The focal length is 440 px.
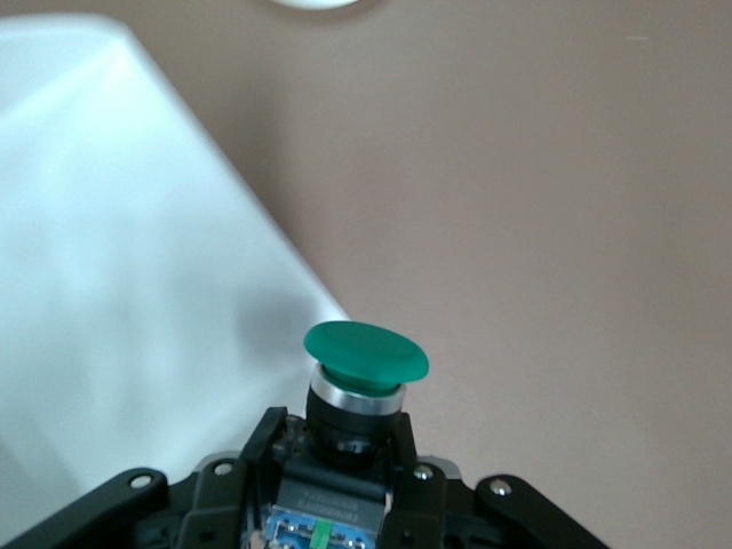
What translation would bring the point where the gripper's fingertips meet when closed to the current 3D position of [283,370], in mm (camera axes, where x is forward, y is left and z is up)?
(137, 48, -4)

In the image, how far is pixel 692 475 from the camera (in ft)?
1.197

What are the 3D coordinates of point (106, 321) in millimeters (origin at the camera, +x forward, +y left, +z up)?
(288, 172, -30)

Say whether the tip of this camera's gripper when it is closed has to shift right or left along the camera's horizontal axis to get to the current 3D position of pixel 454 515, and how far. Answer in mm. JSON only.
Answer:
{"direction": "right", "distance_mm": 32}

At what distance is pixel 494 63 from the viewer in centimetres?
36.9

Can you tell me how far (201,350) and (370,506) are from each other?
0.653 ft

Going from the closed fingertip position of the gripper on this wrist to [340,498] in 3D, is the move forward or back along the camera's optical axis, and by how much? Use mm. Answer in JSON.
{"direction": "back", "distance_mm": 32}

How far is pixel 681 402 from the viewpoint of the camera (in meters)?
0.367

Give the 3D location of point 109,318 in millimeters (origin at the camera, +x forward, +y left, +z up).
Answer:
(288, 170, -28)

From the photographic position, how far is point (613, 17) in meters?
0.383

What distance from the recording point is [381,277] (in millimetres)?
348

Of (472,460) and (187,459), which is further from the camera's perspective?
(472,460)

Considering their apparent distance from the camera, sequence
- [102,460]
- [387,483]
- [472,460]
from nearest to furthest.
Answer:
[387,483] < [102,460] < [472,460]

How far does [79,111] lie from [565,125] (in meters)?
0.367

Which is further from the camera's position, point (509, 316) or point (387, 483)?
point (509, 316)

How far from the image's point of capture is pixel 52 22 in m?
0.339

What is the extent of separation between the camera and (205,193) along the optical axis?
30.5 cm

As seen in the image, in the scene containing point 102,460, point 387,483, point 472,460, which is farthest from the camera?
point 472,460

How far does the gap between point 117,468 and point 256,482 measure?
0.734ft

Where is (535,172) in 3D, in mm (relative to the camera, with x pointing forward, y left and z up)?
(366, -139, 87)

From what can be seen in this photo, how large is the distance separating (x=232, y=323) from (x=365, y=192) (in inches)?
5.61

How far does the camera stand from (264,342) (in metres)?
0.301

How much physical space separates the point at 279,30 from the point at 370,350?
1.037 ft

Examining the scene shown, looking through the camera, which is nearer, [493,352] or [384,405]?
[384,405]

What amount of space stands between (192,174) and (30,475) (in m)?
0.219

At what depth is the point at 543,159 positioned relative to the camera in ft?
1.206

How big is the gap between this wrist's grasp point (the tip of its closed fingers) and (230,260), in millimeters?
178
